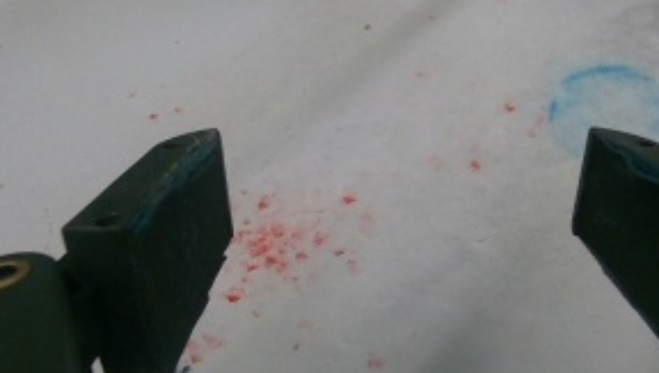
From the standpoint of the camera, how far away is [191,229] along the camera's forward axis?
0.307 ft

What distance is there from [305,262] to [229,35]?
0.146 meters

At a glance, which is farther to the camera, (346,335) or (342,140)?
(342,140)

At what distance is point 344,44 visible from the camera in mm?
234

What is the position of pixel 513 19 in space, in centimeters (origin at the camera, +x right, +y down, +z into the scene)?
(8.1, -7.3, 21.1)

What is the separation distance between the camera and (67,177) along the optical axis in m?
0.231

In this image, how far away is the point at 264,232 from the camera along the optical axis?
18.3 cm

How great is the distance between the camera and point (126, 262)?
75 mm

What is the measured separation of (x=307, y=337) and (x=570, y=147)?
0.109m

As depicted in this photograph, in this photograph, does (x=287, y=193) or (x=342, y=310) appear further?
(x=287, y=193)

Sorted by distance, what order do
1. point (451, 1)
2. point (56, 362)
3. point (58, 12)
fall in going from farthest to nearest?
point (58, 12), point (451, 1), point (56, 362)

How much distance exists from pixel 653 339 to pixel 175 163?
0.127m

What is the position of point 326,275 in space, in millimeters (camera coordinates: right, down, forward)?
(-1, 29, 165)

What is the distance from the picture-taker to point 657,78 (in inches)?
6.74

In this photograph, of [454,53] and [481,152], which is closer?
[481,152]

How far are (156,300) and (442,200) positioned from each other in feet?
0.363

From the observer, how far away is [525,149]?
0.171 metres

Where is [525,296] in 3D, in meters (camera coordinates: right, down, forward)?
(0.058, 0.032, 0.141)

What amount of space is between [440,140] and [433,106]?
1.8 cm

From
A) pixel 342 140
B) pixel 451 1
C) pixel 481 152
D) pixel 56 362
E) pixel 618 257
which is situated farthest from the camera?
pixel 451 1

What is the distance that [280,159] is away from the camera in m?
0.201

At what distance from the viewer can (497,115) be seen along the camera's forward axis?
183mm

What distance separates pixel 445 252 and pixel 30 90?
24.6cm
